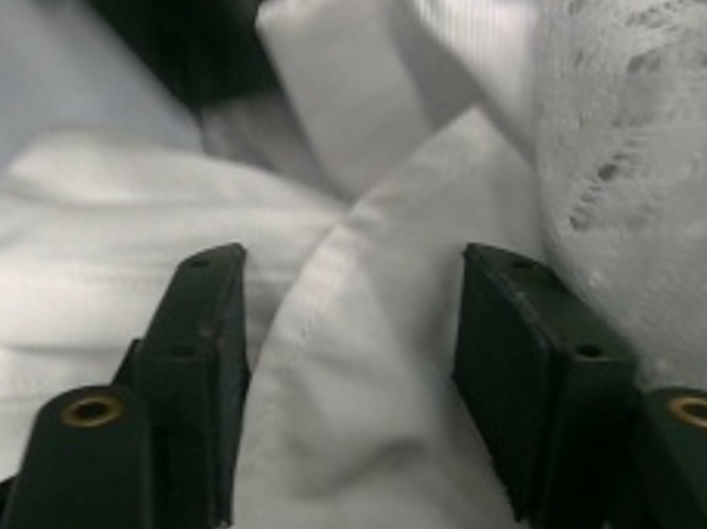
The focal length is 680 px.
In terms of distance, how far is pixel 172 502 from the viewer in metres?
0.07

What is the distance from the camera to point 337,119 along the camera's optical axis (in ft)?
0.38

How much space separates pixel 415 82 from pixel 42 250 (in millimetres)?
72

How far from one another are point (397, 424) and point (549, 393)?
3.2cm

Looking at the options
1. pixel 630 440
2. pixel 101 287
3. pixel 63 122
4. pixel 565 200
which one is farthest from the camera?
pixel 63 122

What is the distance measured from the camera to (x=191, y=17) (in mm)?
126

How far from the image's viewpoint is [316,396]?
10.0cm

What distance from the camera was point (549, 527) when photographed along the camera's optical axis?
77 mm

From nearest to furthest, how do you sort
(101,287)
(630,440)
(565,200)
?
(630,440) → (565,200) → (101,287)

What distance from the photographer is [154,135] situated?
14.8 centimetres

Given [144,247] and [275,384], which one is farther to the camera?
[144,247]

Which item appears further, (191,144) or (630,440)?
(191,144)

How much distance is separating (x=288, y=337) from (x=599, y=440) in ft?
0.15

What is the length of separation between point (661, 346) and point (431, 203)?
0.120ft

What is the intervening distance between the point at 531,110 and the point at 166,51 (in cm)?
7.2

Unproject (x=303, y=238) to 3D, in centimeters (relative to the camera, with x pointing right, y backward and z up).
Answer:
(-0.9, -11.5, 0.4)

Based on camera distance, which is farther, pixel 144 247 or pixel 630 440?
pixel 144 247

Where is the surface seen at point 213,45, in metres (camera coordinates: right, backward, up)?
(-0.027, -0.131, 0.043)

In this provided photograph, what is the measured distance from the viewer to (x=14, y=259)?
11.6 centimetres

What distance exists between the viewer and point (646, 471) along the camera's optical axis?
6.7cm

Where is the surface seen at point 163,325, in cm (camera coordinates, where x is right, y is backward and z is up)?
(-2.2, -7.7, -0.7)

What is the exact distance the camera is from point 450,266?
0.10m

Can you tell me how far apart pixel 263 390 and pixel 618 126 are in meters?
0.06
